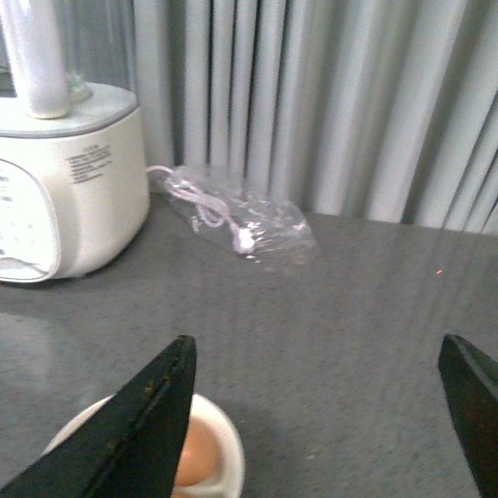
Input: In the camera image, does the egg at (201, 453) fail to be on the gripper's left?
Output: No.
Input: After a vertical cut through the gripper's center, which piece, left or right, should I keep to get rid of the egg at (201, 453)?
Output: Right.
